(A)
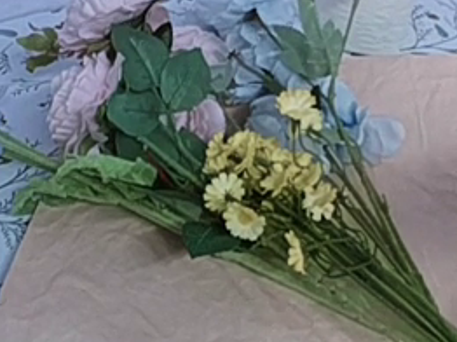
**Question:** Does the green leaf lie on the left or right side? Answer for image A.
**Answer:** Left.

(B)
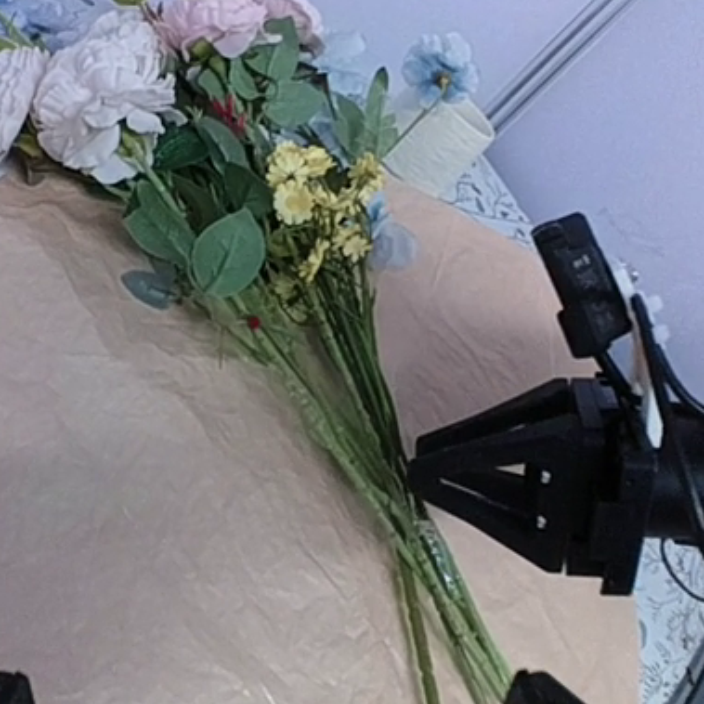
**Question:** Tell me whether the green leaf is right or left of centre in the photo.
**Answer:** Left.

